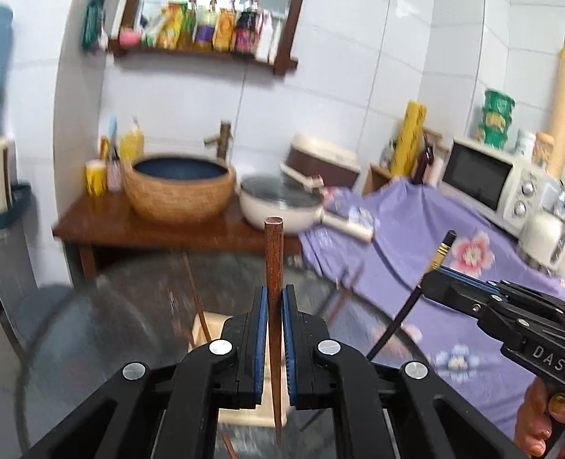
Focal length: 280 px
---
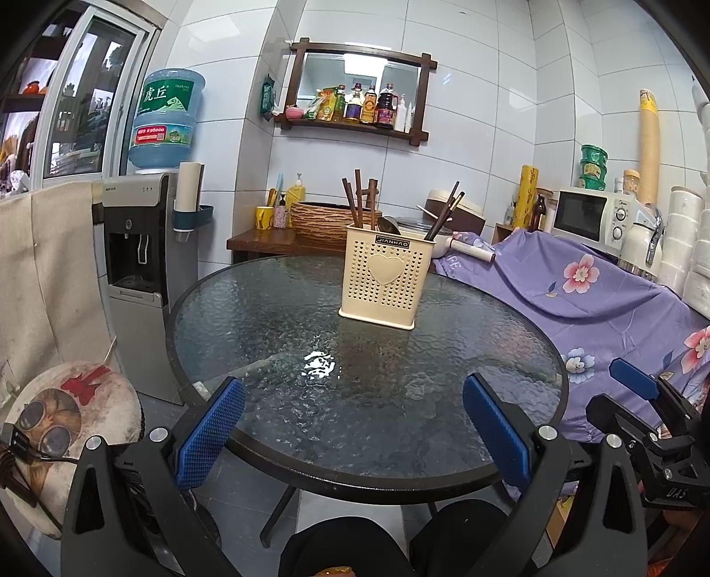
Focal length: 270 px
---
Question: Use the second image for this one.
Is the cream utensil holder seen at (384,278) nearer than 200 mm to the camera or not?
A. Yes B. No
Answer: B

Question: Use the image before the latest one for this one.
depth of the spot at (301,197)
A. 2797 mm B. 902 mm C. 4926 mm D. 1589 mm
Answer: B

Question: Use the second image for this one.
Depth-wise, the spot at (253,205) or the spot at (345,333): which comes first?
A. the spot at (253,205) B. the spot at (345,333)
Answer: B

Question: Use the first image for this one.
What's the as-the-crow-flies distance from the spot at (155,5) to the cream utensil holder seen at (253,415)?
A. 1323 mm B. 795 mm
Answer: A

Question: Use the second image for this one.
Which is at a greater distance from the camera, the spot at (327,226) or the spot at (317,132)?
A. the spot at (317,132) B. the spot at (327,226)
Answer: A

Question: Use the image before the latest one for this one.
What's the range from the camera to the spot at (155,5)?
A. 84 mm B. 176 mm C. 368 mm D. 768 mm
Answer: D

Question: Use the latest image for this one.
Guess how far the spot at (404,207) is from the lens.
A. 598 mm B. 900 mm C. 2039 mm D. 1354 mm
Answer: D

